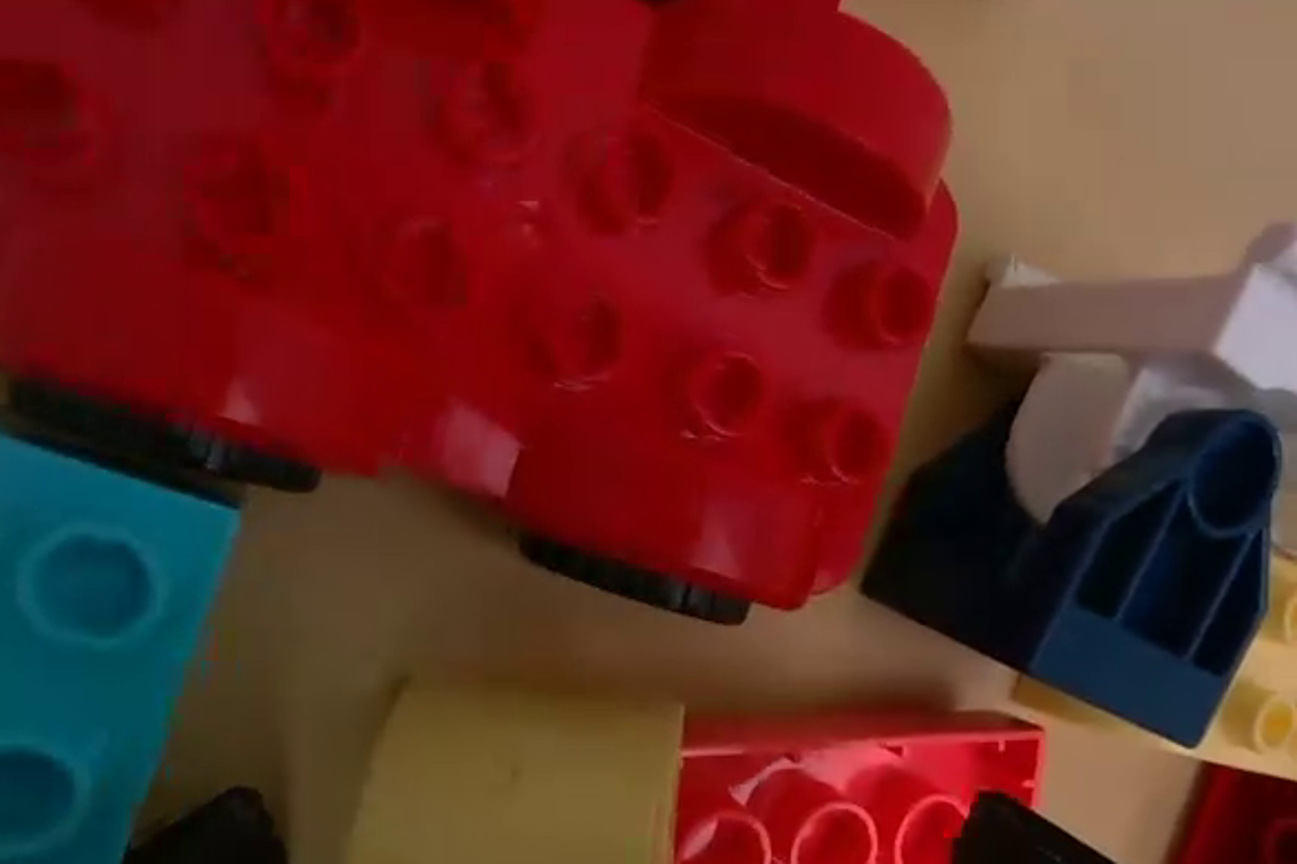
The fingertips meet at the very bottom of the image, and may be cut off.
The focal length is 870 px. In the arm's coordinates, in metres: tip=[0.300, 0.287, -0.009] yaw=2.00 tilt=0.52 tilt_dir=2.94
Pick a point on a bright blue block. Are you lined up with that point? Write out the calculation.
Bright blue block: at (51, 580)
Where the gripper would land: (613, 840)
Error right in the image ≈ -0.049 m
Error up in the image ≈ 0.032 m
Image right, in the arm's axes = (cos(yaw), sin(yaw)) = (cos(2.00), sin(2.00)) = (-0.416, 0.909)
Image up, in the arm's axes = (-sin(yaw), cos(yaw)) = (-0.909, -0.416)
Move = error right × image right + error up × image up = -0.049 × (-0.416, 0.909) + 0.032 × (-0.909, -0.416) = (-0.009, -0.058) m
Goal = tip + move = (0.300, 0.287) + (-0.009, -0.058) = (0.291, 0.229) m
Distance to move = √((-0.009)² + (-0.058)²) = 0.059 m
Lined up (within 0.02 m)? 0.059 ≥ 0.02, so no
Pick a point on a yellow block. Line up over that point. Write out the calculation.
Yellow block: at (509, 845)
Where the gripper would land: (613, 840)
Error right in the image ≈ -0.013 m
Error up in the image ≈ 0.004 m
Image right, in the arm's axes = (cos(yaw), sin(yaw)) = (cos(2.00), sin(2.00)) = (-0.416, 0.909)
Image up, in the arm's axes = (-sin(yaw), cos(yaw)) = (-0.909, -0.416)
Move = error right × image right + error up × image up = -0.013 × (-0.416, 0.909) + 0.004 × (-0.909, -0.416) = (0.002, -0.013) m
Goal = tip + move = (0.300, 0.287) + (0.002, -0.013) = (0.302, 0.274) m
Distance to move = √(0.002² + (-0.013)²) = 0.013 m
Lined up to begin with (within 0.02 m)? 0.013 < 0.02, so yes
